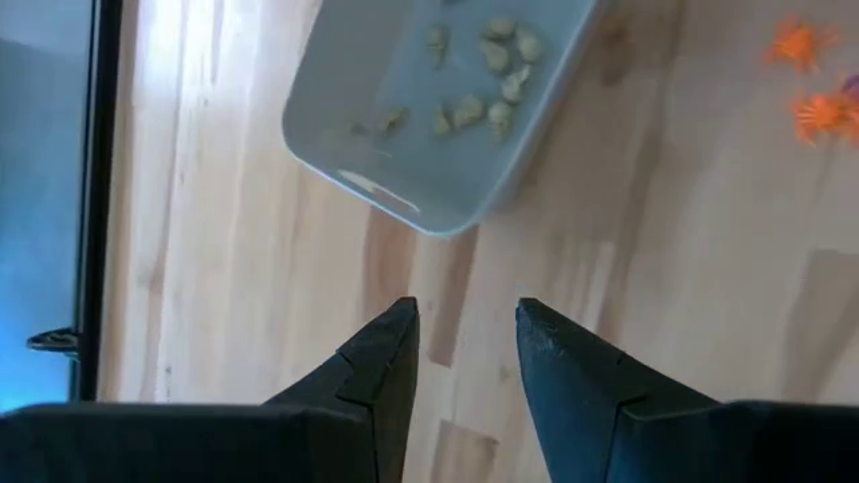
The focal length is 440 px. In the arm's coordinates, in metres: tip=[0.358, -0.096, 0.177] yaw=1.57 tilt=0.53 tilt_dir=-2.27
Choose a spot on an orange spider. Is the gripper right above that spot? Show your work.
Orange spider: pixel (797, 44)
Spot straight below the gripper: (567, 269)
Offset right in the picture: about 0.117 m
Offset up in the picture: about 0.122 m
Picture right, in the arm's axes = (cos(yaw), sin(yaw)) = (cos(1.57), sin(1.57)) = (0.001, 1.000)
Picture up, in the arm's axes = (-sin(yaw), cos(yaw)) = (-1.000, 0.001)
Move = offset right * picture right + offset up * picture up = 0.117 * (0.001, 1.000) + 0.122 * (-1.000, 0.001) = (-0.122, 0.117) m
Target = tip + move = (0.358, -0.096) + (-0.122, 0.117) = (0.236, 0.021) m
Length of the move = sqrt((-0.122)^2 + 0.117^2) = 0.169 m
Lined up (within 0.02 m)? 0.169 >= 0.02, so no
